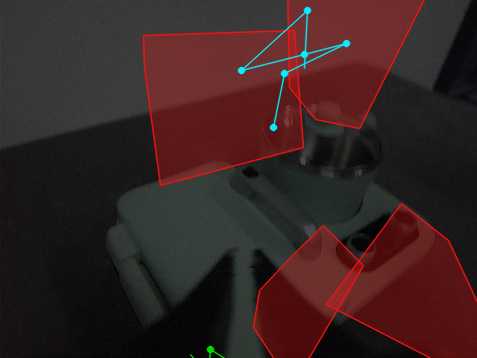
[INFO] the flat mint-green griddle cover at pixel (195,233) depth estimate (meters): 0.38
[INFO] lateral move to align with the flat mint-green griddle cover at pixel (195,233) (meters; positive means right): -0.05
